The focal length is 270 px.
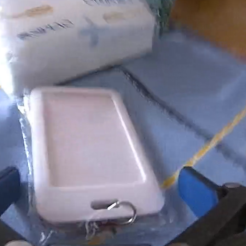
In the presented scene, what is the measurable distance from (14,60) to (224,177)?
0.17 metres

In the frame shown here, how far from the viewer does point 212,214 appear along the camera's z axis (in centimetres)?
7.4

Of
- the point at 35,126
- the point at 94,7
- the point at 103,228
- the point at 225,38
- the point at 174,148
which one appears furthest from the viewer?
the point at 225,38

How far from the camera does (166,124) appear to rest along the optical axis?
0.675 ft

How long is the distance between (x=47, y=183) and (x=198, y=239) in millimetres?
81

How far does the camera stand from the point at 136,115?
209mm

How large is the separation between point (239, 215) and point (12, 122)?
0.539 feet

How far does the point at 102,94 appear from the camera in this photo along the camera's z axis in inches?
8.01

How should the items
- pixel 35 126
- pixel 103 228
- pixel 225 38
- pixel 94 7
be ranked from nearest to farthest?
pixel 103 228 < pixel 35 126 < pixel 94 7 < pixel 225 38

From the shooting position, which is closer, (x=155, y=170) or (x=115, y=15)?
(x=155, y=170)

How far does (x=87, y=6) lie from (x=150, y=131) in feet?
0.41

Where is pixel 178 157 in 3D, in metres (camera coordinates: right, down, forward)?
(0.038, 0.024, 0.184)

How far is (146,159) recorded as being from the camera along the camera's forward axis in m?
0.16

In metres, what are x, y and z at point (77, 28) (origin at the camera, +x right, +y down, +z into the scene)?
(-0.036, -0.077, 0.211)

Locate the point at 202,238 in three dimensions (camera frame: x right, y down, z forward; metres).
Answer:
(0.021, 0.030, 0.063)

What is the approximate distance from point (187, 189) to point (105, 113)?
0.286ft

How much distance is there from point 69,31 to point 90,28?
2.0 centimetres

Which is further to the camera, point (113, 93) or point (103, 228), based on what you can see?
point (113, 93)

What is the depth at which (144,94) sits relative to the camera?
22.8 cm

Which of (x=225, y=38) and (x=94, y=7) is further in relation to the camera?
(x=225, y=38)

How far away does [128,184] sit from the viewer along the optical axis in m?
0.14

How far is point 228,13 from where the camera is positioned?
36.5 centimetres

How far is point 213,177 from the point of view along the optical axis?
174 mm
